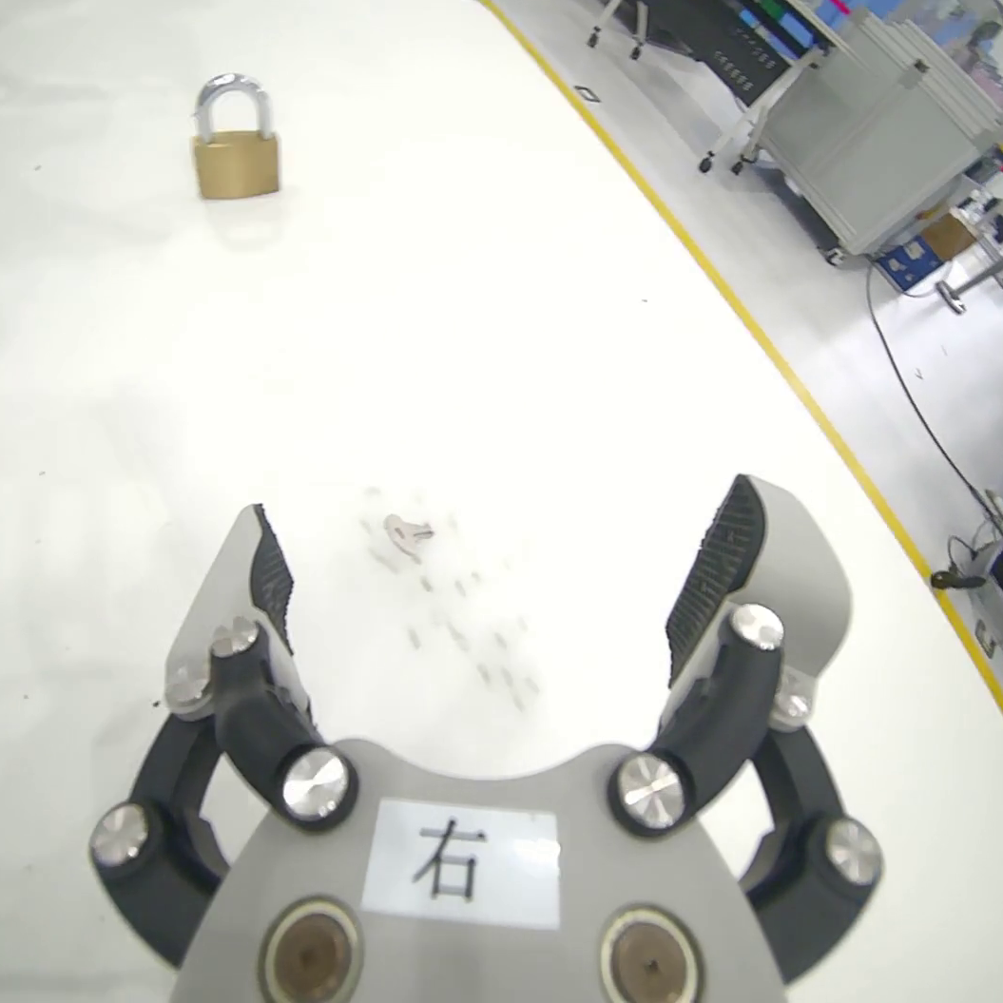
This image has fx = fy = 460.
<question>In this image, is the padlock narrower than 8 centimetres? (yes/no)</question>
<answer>Yes</answer>
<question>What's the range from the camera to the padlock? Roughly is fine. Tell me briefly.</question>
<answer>Its depth is about 23 centimetres.</answer>
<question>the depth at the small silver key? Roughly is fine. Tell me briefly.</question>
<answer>20 centimetres.</answer>
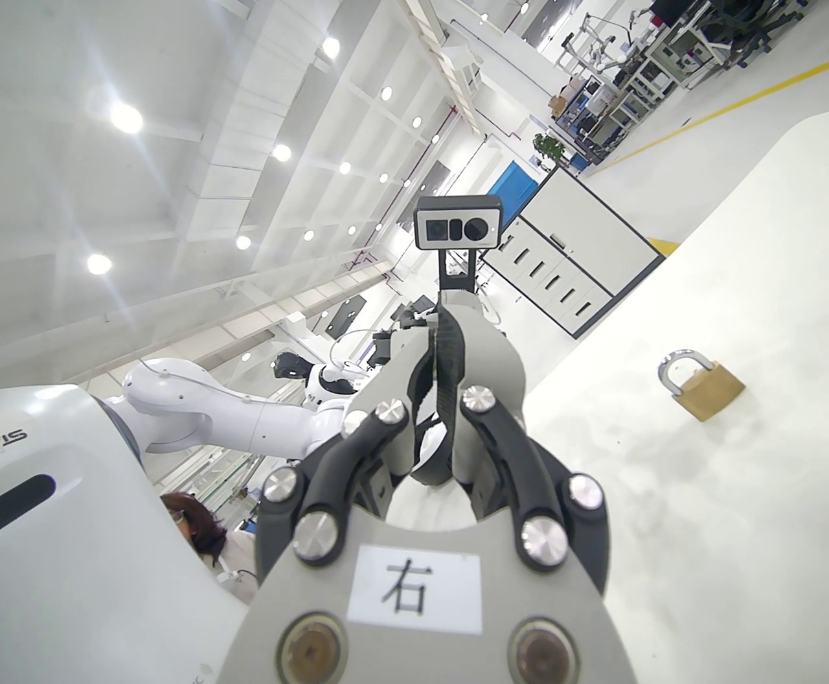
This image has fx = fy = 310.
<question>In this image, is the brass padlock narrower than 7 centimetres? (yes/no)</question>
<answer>Yes</answer>
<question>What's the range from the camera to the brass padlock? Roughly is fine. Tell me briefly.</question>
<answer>Its depth is about 24 centimetres.</answer>
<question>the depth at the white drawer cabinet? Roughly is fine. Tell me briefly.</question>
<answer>196 centimetres.</answer>
